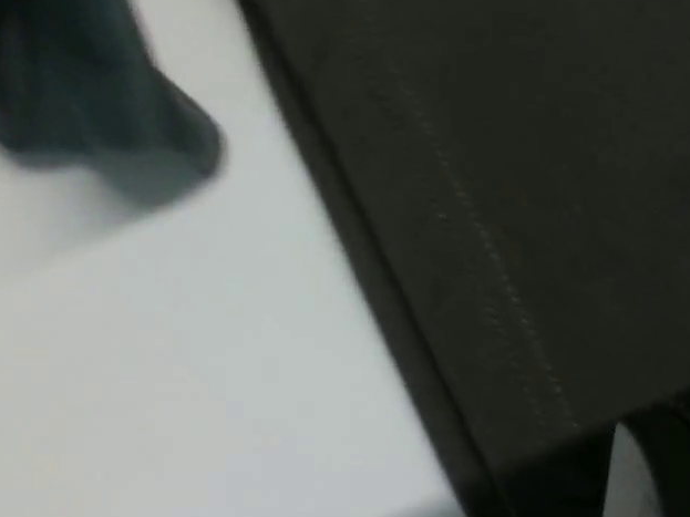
**How far is pixel <172, 421> from where the picture was taken in inches? Answer in JSON.**
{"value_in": 8}

**What distance is the stitched hem at pixel <498, 278> from the camera at in inches? Answer in JSON.**
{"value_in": 8}

**Pixel <2, 236> is how far from the camera in inches? Answer in JSON.**
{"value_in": 9}

**Estimate the camera's range to pixel <51, 209>. In inches, please. Answer in JSON.**
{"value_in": 9}

**What's the distance from my viewpoint to pixel <671, 360> in inches? Answer in JSON.**
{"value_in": 8}

**Can you tell how far pixel <282, 3> is from the camera in inches? Answer in JSON.**
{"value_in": 9}

**Let me know the depth of pixel <120, 226>. In inches, please. Answer in JSON.**
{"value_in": 9}

